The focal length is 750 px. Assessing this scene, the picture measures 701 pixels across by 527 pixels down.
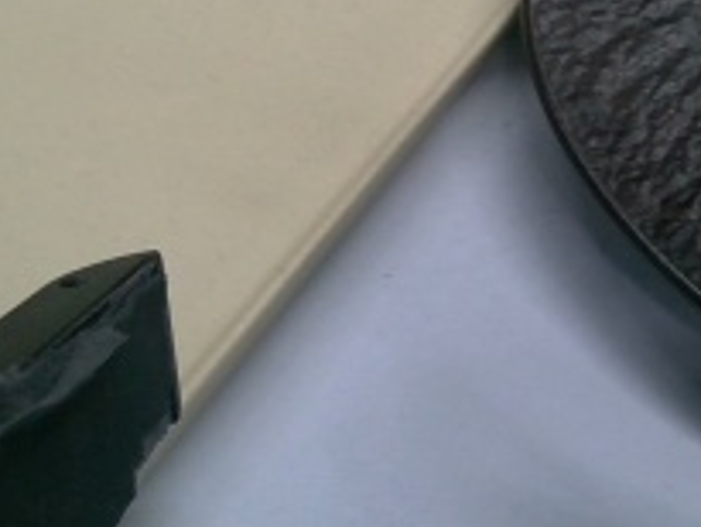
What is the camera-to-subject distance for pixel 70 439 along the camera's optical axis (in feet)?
0.240

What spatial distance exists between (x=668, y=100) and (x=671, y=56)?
0.015m

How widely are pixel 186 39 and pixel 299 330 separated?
0.286 feet

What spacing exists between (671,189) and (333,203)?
0.236ft

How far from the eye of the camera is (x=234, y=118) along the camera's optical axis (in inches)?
7.03

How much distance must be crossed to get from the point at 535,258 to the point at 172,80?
0.097 meters

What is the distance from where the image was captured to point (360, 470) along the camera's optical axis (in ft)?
0.448

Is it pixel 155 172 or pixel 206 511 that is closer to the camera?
pixel 206 511

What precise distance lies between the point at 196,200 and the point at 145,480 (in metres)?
0.059

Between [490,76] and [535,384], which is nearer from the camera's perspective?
[535,384]

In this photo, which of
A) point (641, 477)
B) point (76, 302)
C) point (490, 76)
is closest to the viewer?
point (76, 302)

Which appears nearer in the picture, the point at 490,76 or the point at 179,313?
the point at 179,313

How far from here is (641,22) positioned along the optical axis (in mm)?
171

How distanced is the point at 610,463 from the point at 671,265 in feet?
0.126

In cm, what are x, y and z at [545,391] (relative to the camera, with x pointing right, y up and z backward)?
(3.8, -2.5, -14.1)

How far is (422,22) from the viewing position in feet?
0.628

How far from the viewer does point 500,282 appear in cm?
15.3

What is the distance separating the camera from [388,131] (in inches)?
6.84

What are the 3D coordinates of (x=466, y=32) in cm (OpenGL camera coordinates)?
(3.0, 6.0, -18.9)

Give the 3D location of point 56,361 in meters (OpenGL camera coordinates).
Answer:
(-0.026, -0.009, -0.073)

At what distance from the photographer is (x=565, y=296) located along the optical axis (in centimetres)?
15.1

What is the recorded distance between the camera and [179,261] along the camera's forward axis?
160 millimetres

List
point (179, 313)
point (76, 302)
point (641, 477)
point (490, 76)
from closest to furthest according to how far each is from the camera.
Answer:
point (76, 302) < point (641, 477) < point (179, 313) < point (490, 76)
